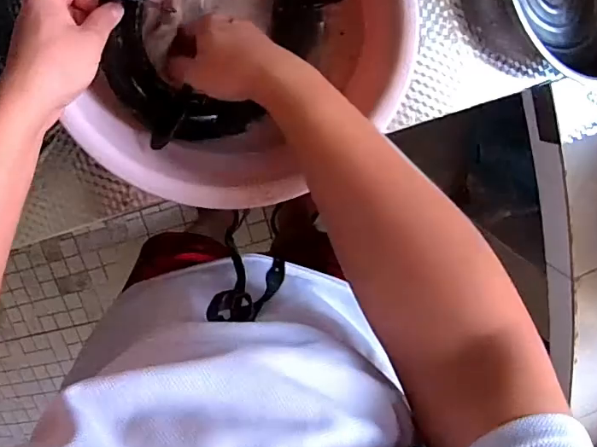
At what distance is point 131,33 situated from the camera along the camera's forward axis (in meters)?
0.399

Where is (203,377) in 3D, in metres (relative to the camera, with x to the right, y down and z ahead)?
(-0.050, 0.086, 0.282)

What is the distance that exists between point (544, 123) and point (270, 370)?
1.647ft

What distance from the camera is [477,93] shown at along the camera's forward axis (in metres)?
0.559

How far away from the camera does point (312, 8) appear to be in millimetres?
474

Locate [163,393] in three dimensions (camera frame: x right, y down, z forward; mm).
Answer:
(-70, 94, 271)

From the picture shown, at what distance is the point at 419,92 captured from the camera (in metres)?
0.554

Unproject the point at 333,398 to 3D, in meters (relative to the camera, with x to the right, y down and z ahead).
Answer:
(0.023, 0.098, 0.288)

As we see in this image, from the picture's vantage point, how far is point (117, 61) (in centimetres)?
41.8

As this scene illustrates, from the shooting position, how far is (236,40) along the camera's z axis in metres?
0.376

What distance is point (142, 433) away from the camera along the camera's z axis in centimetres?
25.1

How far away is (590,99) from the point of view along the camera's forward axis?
569 millimetres

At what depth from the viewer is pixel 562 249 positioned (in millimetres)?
650

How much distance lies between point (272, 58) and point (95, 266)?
1.124 metres
